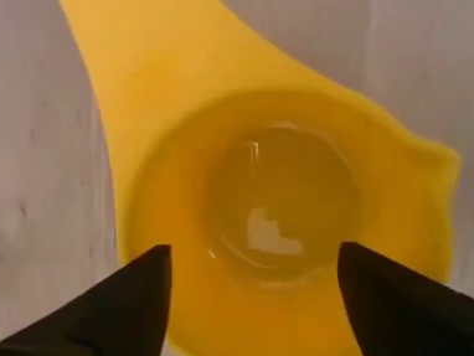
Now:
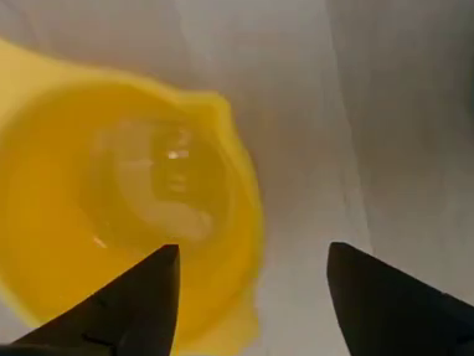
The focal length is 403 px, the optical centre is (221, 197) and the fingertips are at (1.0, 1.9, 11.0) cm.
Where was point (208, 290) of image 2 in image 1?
[313, 337]
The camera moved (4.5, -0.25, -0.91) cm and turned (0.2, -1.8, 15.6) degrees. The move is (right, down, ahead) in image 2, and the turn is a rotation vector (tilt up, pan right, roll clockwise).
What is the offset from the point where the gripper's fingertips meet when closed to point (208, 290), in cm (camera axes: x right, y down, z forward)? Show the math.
In image 1: (313, 337)
Lens distortion: small
Corrected for the turn = (313, 337) rotated by (-0.2, 1.8, -15.6) degrees = (361, 308)
Disparity in x = 361 - 208 = 153 px
Pixels from centre = 361 - 221 = 140 px
Depth = (focal length * move right - pixels from centre * move ahead) / disparity = (403 * 4.5 - 140 * (-0.91)) / 153 = (1813.5 - (-127.4)) / 153 = 1940.9 / 153 = 12.7 cm
Right of the camera = (x - centre x) * depth / focal length = (208 - 221) * 12.7 / 403 = -0.4 cm
Down from the camera = (y - centre y) * depth / focal length = (290 - 197) * 12.7 / 403 = 2.9 cm
Offset = (right, down, depth) - fingertips = (-0.4, 2.9, 12.7) - (1.0, 1.9, 11.0) = (-1.4, 1.0, 1.7) cm
If I closed now, would that point be between the fingertips? maybe
